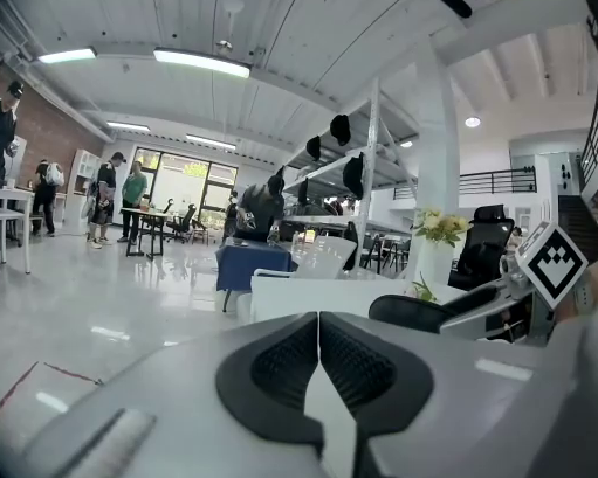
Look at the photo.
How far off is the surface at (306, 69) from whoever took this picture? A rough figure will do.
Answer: 178 cm
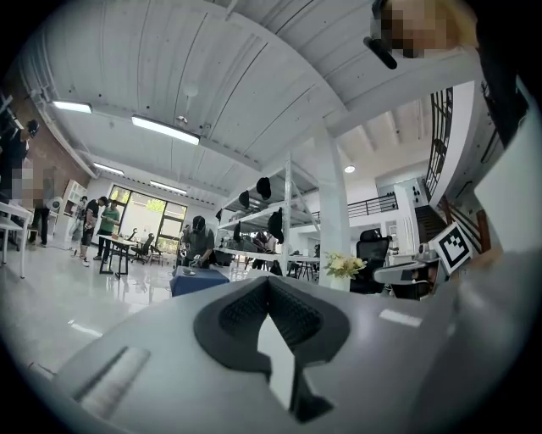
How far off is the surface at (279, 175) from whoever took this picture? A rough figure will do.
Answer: 136 cm
